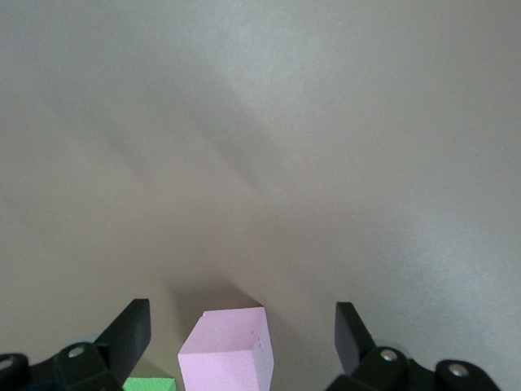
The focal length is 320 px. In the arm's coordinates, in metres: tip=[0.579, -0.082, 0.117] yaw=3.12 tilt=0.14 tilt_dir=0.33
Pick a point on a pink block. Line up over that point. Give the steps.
Pink block: at (226, 354)
Spot straight below the gripper: (270, 248)
Error right in the image ≈ -0.027 m
Error up in the image ≈ -0.066 m
Image right, in the arm's axes = (cos(yaw), sin(yaw)) = (cos(3.12), sin(3.12)) = (-1.000, 0.022)
Image up, in the arm's axes = (-sin(yaw), cos(yaw)) = (-0.022, -1.000)
Move = error right · image right + error up · image up = -0.027 · (-1.000, 0.022) + (-0.066) · (-0.022, -1.000) = (0.028, 0.065) m
Goal = tip + move = (0.579, -0.082) + (0.028, 0.065) = (0.607, -0.017) m
Distance to move = √(0.028² + 0.065²) = 0.071 m
Lined up already (within 0.02 m)? 0.071 ≥ 0.02, so no
